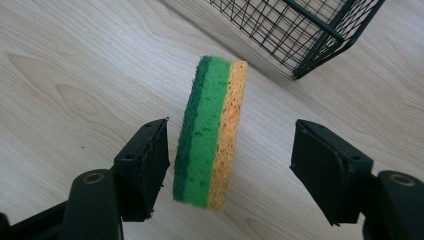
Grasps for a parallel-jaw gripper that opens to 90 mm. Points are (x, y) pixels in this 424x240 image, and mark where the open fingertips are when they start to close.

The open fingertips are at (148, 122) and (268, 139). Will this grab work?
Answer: Yes

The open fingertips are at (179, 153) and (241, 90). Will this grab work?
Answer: No

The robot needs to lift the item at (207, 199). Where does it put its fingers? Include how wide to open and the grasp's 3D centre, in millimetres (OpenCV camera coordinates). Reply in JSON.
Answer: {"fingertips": [[168, 124], [248, 138]], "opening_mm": 52, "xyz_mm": [-2, 7, 138]}

